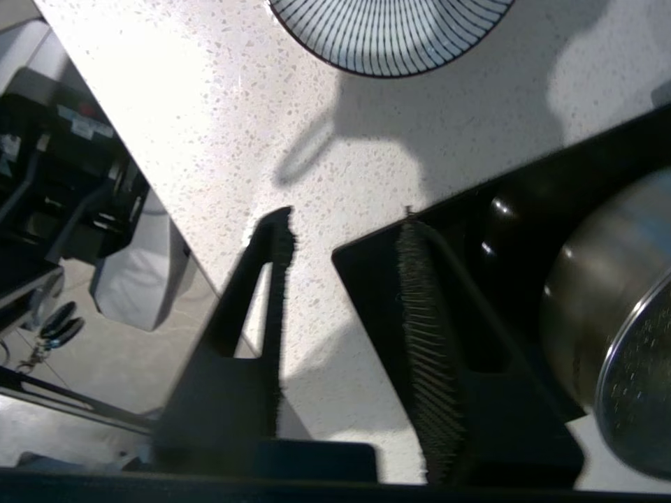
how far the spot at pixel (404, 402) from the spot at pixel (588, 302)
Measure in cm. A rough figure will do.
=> 21 cm
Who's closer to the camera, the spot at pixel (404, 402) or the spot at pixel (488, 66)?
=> The spot at pixel (488, 66)
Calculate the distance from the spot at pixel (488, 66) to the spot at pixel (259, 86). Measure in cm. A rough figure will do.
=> 17 cm
